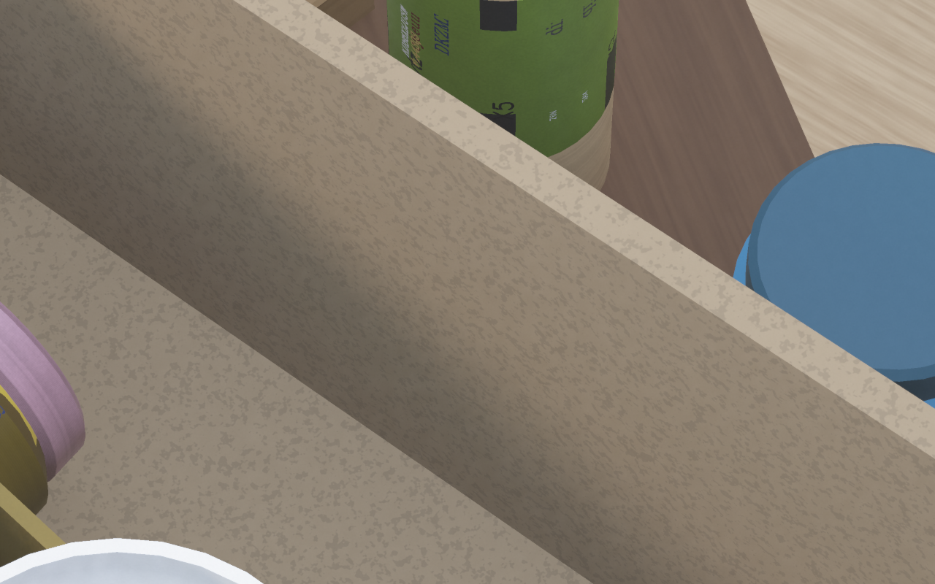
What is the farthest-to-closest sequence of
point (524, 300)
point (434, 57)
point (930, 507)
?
point (434, 57) > point (524, 300) > point (930, 507)

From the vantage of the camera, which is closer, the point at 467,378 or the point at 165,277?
the point at 467,378

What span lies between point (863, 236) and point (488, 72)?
0.408 ft

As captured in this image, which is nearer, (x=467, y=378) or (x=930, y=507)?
(x=930, y=507)

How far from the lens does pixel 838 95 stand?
6.911 ft

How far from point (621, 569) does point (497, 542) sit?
1.58 inches

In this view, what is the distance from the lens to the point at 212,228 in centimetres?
95.4

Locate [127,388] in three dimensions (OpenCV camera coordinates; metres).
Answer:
(-0.090, 0.026, 0.990)

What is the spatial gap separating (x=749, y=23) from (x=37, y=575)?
325 mm

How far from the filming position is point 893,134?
2.09m

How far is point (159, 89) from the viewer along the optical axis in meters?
0.91

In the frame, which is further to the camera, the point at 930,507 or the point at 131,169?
the point at 131,169

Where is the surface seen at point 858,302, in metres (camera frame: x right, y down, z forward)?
(0.090, 0.002, 0.856)

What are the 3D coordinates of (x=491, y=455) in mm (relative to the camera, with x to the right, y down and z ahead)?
(6, 41, 943)

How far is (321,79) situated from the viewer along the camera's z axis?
33.47 inches

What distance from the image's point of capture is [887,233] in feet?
2.84

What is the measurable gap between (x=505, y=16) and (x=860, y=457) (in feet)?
0.56

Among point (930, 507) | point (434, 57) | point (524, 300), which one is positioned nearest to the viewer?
point (930, 507)

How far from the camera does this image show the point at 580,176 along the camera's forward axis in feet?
3.29

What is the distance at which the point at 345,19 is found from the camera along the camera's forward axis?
104.5 cm

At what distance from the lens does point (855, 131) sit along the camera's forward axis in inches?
82.45

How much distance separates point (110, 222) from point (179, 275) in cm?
2.4

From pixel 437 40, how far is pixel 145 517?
0.482 ft
